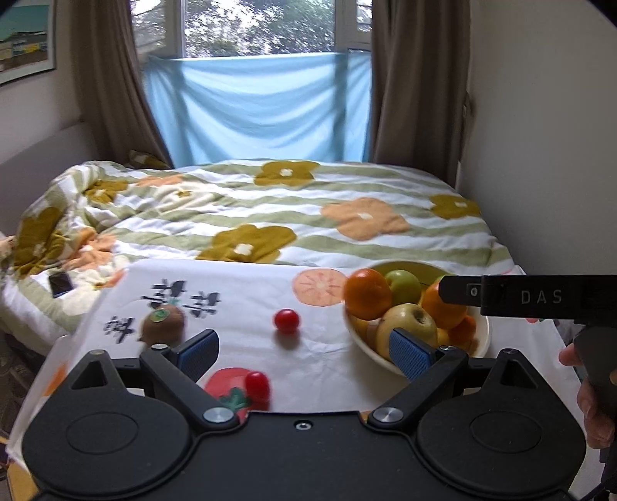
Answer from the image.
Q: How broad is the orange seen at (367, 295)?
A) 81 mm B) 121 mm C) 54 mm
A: C
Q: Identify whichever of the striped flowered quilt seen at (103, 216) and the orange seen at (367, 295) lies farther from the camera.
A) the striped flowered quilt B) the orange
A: A
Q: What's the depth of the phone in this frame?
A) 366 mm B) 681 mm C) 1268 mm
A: B
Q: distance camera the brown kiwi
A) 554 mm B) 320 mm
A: B
